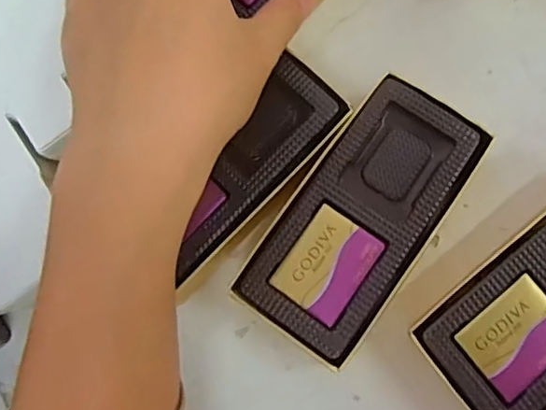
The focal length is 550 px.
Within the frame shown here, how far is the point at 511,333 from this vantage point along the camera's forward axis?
0.213 metres

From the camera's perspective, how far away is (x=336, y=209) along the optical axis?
231 millimetres

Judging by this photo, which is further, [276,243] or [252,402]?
[252,402]

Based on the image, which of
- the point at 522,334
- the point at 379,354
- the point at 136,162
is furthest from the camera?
the point at 379,354

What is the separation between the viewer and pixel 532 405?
8.21 inches

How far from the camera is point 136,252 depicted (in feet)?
0.602

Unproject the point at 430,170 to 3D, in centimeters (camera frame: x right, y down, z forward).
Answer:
(6.8, -1.5, 22.9)

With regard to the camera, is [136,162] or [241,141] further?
[241,141]

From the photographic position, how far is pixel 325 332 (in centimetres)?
22.6

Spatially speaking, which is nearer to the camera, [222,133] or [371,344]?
[222,133]

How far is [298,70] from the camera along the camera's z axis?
0.238 m

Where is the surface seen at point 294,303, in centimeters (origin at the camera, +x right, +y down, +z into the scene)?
(1.0, 3.8, 23.0)

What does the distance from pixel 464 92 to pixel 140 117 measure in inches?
6.16

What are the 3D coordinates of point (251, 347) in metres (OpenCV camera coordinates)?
(-0.008, 0.062, 0.262)

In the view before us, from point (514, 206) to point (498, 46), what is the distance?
0.262 ft

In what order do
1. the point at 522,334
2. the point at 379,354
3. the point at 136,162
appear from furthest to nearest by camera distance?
the point at 379,354
the point at 522,334
the point at 136,162

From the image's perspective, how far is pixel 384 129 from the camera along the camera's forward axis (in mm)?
235

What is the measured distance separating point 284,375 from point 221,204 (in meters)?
0.082

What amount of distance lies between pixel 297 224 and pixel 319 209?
11mm

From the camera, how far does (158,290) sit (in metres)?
0.191

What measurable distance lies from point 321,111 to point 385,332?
0.102 m

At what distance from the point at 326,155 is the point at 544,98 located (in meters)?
0.113

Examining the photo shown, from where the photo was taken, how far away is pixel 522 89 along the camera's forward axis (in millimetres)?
250
